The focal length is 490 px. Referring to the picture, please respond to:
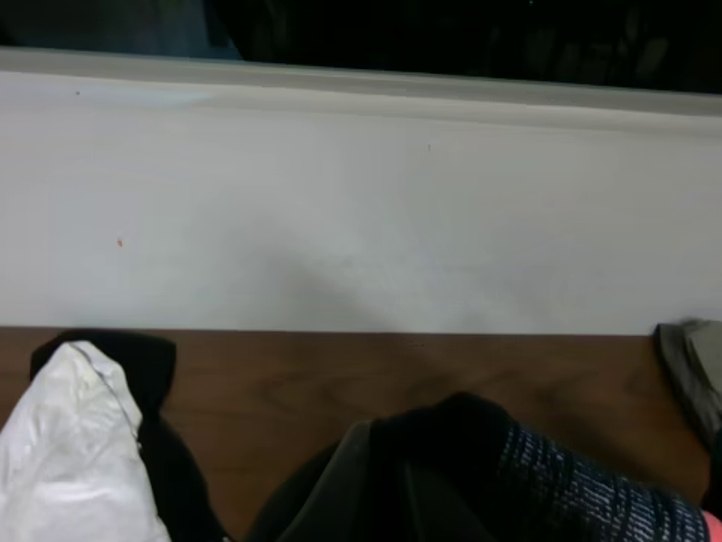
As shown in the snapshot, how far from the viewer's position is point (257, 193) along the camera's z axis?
1.845 feet

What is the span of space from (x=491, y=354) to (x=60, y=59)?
63.7 centimetres

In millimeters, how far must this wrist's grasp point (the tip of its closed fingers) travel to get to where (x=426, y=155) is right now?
467

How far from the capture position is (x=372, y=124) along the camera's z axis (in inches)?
19.81

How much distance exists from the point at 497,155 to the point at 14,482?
2.080 ft

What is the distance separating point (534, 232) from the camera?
60.7cm

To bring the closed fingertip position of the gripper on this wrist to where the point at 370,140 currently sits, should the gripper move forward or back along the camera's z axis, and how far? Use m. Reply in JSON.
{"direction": "forward", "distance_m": 0.422}

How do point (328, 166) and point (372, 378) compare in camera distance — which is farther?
point (372, 378)

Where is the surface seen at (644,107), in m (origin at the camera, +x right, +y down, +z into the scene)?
(0.305, -0.175, 0.506)

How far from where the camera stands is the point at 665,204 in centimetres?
57.8

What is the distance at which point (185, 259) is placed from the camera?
633mm

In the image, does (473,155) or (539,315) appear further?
(539,315)

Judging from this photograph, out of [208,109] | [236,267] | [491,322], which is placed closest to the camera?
[208,109]

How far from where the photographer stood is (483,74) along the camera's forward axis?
53.5cm

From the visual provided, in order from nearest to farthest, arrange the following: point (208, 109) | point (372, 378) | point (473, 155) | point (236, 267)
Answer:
1. point (208, 109)
2. point (473, 155)
3. point (236, 267)
4. point (372, 378)

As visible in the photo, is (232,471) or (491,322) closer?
(232,471)

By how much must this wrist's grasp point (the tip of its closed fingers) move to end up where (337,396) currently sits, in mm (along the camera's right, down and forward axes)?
(-35, 136, 570)

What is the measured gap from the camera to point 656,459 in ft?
2.03

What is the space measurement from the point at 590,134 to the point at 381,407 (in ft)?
1.38

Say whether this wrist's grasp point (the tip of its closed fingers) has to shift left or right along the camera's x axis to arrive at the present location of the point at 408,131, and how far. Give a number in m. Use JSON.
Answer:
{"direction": "right", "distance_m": 0.046}

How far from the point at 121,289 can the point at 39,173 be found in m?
0.18

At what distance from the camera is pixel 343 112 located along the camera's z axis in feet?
1.62

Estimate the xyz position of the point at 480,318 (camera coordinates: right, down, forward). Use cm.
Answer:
(17.9, 7.1, 72.3)

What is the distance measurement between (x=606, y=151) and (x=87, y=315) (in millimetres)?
708

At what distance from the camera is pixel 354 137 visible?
20.24 inches

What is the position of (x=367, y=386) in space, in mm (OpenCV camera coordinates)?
(10, 160, 678)

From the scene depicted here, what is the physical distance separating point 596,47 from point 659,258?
0.30 meters
